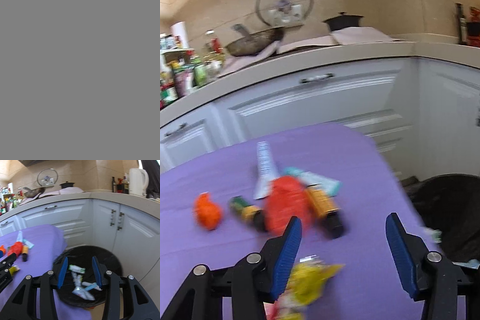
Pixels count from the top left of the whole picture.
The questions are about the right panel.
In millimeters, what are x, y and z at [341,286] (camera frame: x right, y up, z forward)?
(16, -107, 139)

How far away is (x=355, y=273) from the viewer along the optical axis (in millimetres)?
147

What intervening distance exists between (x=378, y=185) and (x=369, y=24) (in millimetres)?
1199

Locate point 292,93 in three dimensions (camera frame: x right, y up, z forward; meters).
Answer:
(-0.099, 0.235, 0.654)

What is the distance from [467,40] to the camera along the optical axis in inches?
23.11

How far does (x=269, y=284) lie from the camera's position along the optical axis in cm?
6.4

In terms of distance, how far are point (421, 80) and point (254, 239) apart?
30.81 inches

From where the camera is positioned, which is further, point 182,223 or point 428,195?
point 428,195

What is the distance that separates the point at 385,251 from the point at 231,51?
0.948 m

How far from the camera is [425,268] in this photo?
6.3 centimetres

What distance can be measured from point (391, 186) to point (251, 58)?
76.9 centimetres

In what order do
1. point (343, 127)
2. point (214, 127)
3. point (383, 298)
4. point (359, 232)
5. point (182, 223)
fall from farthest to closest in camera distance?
point (214, 127), point (343, 127), point (182, 223), point (359, 232), point (383, 298)

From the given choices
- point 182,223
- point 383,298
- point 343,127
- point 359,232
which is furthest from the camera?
point 343,127

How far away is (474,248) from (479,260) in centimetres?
3.0

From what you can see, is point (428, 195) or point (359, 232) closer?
point (359, 232)

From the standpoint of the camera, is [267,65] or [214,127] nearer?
[267,65]

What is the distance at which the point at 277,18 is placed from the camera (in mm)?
857

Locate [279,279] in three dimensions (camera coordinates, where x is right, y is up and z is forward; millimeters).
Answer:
(-19, -52, 72)

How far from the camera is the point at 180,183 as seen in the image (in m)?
0.358

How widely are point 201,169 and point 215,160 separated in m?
0.041

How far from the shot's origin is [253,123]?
687 mm

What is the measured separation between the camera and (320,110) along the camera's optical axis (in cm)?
70.1

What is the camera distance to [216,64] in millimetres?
657
